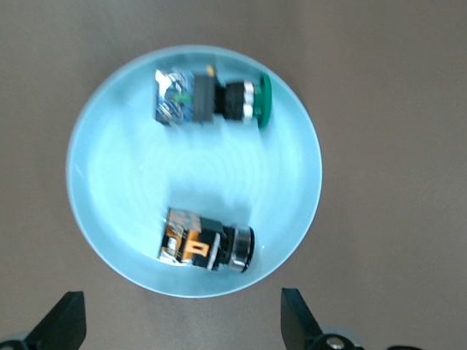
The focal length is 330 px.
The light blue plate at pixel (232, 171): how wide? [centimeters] 18.4 cm
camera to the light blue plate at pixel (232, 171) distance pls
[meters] 0.259 m
